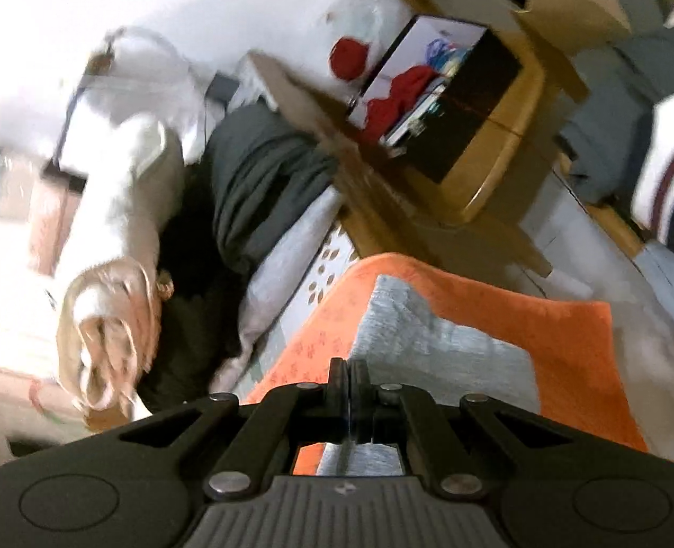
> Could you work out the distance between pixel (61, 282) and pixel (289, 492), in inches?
11 inches.
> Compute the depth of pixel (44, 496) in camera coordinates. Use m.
0.04 meters.
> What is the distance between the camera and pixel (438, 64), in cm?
70 centimeters.
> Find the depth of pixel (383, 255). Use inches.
11 inches.
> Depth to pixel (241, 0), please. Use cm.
70 centimeters.
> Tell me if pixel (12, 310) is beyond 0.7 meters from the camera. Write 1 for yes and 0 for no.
1
